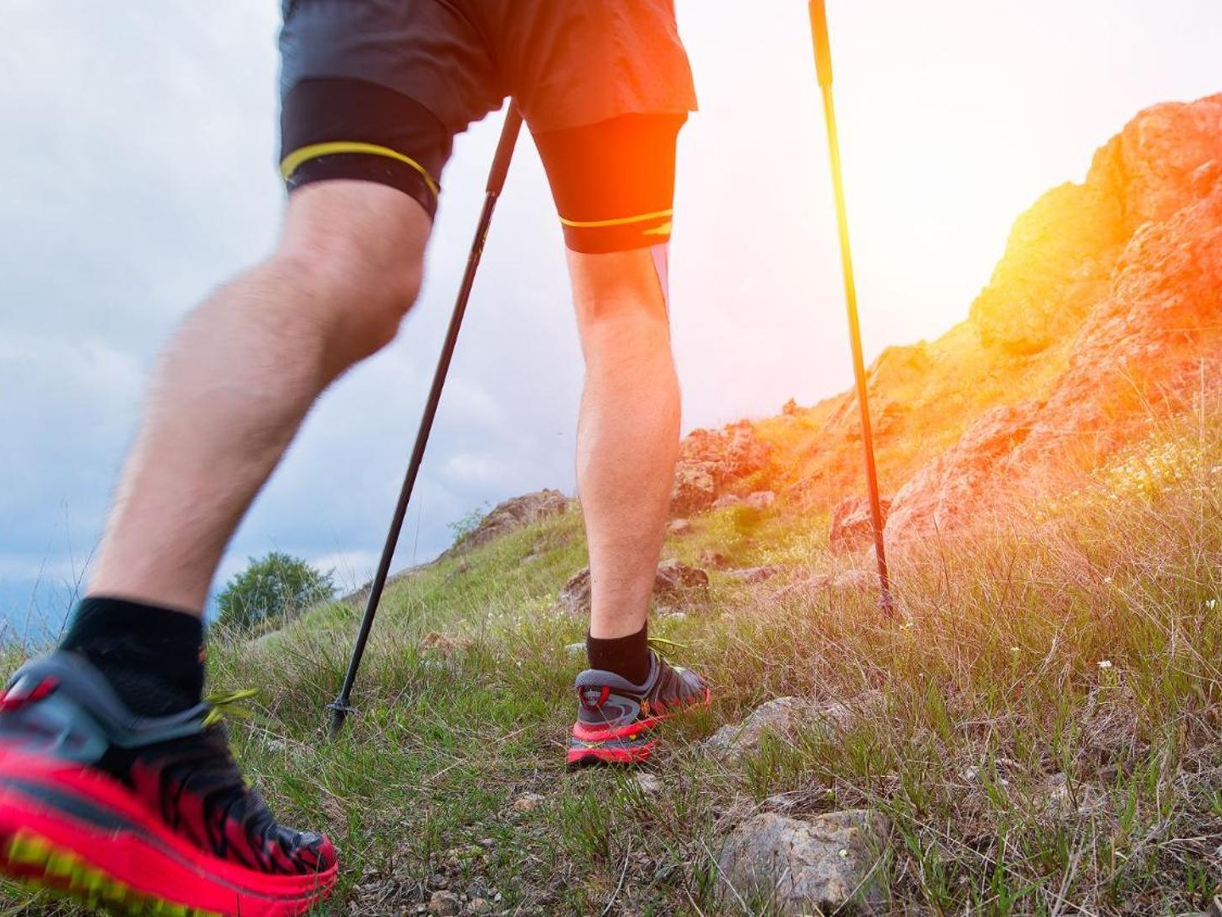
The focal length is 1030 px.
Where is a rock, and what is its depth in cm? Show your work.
Position in the image: (787, 722)
Endpoints: (701, 745), (885, 696)
Apparent size = sqrt((885 - 701)^2 + (745 - 696)^2) = 190 px
True size: about 19.1 cm
Distance = focal length * true size / apparent size = 1030 * 19.1 / 190 = 103.5 cm
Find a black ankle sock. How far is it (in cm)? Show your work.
Position in the image: (141, 652)
Endpoints: (74, 611), (201, 691)
Apparent size = sqrt((201 - 74)^2 + (691 - 611)^2) = 150 px
True size: about 9.9 cm
Distance = focal length * true size / apparent size = 1030 * 9.9 / 150 = 68.0 cm
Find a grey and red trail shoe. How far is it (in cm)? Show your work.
Position in the image: (628, 712)
Endpoints: (566, 751), (697, 675)
Apparent size = sqrt((697 - 566)^2 + (751 - 675)^2) = 151 px
True size: about 16.6 cm
Distance = focal length * true size / apparent size = 1030 * 16.6 / 151 = 113.2 cm
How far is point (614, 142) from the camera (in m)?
1.04
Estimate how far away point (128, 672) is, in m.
0.68
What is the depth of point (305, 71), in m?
0.82
